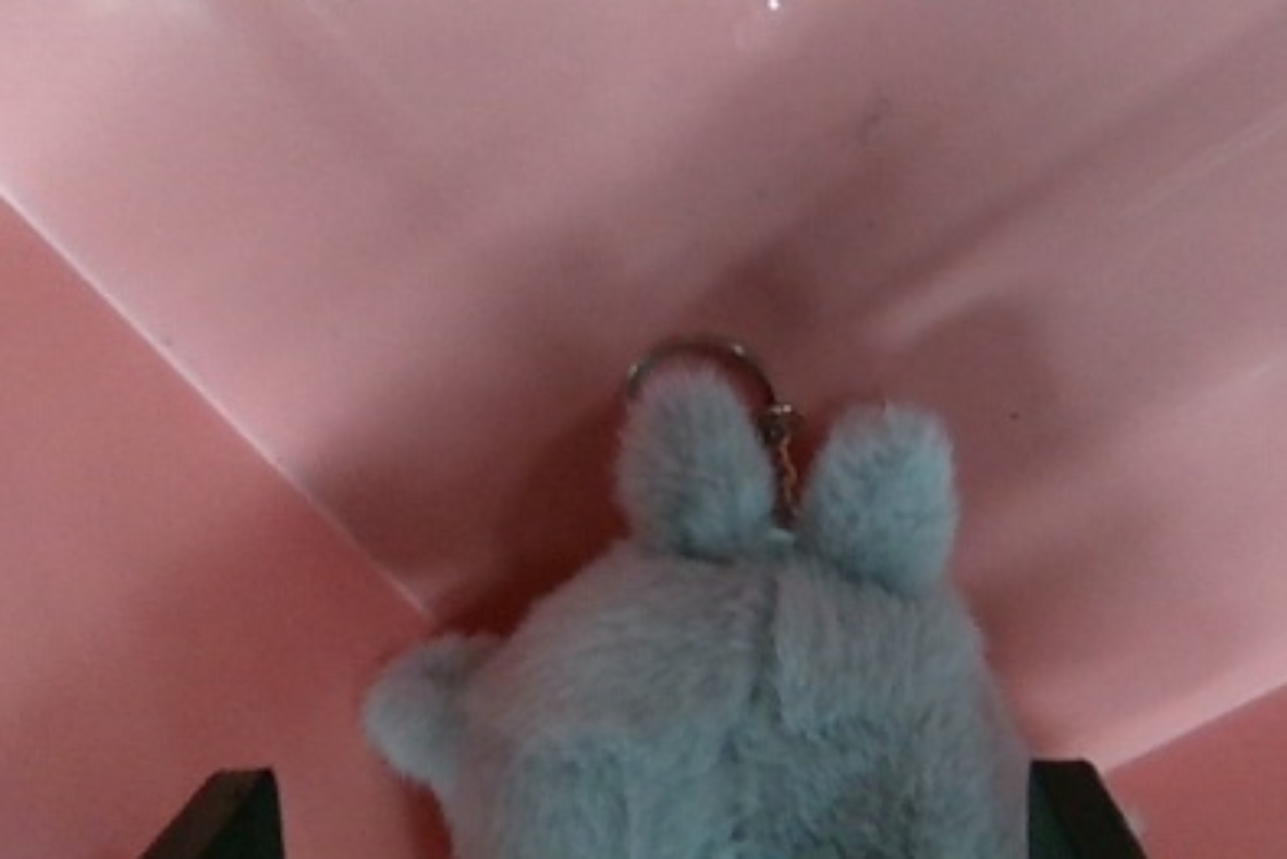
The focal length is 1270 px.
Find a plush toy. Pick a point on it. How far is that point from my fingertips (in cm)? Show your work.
Where the fingertips would meet: pixel (656, 785), depth ≈ 16.4 cm
Plush toy: pixel (726, 778), depth ≈ 17.4 cm
Forward = object depth - fingertip depth = 17.4 - 16.4 = 1.0 cm
Right of the fingertips ≈ 0.9 cm
Down from the fingertips ≈ 0.3 cm
Distance = √(forward² + right² + down²) = √(1.0² + 0.9² + 0.3²) = 1.4 cm
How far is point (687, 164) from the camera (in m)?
0.188
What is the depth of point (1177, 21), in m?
0.177
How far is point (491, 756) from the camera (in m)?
0.187
